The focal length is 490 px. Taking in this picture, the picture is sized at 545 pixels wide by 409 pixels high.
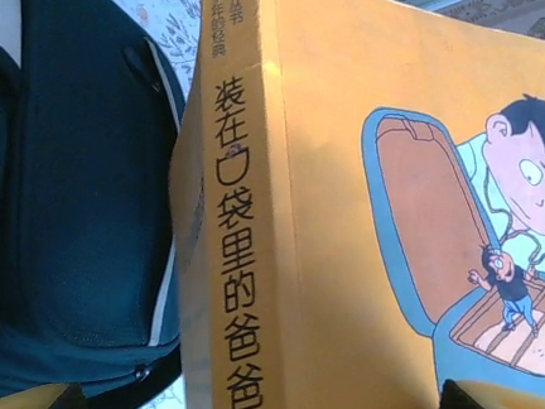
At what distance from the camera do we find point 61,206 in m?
0.244

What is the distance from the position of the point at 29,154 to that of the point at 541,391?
0.225 meters

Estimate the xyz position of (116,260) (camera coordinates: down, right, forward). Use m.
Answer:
(0.032, -0.089, 0.276)

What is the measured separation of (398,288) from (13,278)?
0.591 feet

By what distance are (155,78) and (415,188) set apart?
0.292 metres

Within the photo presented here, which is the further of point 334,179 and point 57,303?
point 57,303

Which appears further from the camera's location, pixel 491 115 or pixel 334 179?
pixel 491 115

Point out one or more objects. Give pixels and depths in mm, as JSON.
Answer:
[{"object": "orange book", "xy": [350, 237], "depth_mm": 96}]

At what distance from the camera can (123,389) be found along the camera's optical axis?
30.1 cm

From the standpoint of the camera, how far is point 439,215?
0.367ft

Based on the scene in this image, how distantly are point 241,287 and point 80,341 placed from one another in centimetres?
18.5

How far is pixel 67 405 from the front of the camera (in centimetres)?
8.2

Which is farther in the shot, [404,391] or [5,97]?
[5,97]

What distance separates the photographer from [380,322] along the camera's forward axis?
93 millimetres

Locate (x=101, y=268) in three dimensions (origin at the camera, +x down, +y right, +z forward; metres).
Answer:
(0.035, -0.093, 0.262)

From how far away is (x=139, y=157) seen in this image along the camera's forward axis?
321mm

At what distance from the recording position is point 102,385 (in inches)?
10.90

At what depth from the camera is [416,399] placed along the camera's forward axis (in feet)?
0.303
